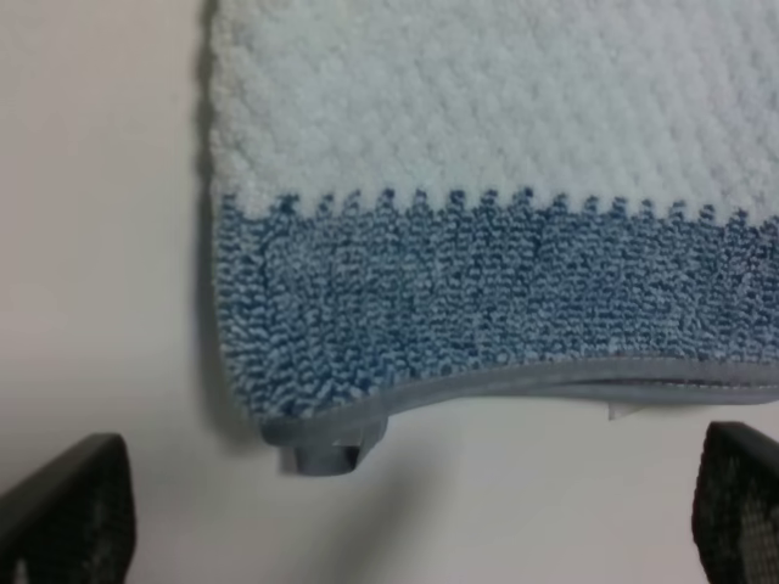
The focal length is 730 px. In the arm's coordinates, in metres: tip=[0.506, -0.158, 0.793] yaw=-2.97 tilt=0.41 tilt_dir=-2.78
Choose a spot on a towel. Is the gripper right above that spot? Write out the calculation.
Towel: pixel (485, 197)
Spot straight below the gripper: (339, 397)
Error right in the picture: about 0.039 m
Error up in the picture: about 0.037 m
Picture right, in the arm's axes = (cos(yaw), sin(yaw)) = (cos(-2.97), sin(-2.97)) = (-0.985, -0.171)
Picture up, in the arm's axes = (-sin(yaw), cos(yaw)) = (0.171, -0.985)
Move = error right * picture right + error up * picture up = 0.039 * (-0.985, -0.171) + 0.037 * (0.171, -0.985) = (-0.032, -0.043) m
New position = tip + move = (0.506, -0.158) + (-0.032, -0.043) = (0.474, -0.201) m
Length of the move = sqrt((-0.032)^2 + (-0.043)^2) = 0.054 m
Lined up (within 0.02 m)? 0.054 >= 0.02, so no
